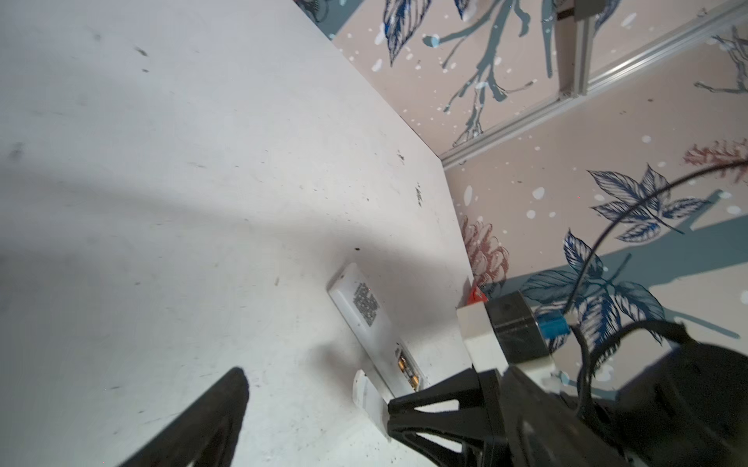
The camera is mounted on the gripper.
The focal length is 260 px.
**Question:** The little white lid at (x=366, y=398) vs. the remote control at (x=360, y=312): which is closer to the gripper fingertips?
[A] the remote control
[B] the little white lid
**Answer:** [B] the little white lid

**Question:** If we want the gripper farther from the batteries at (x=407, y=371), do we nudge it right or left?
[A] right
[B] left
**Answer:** [B] left

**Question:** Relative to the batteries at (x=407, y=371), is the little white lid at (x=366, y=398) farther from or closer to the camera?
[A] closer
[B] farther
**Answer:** [A] closer

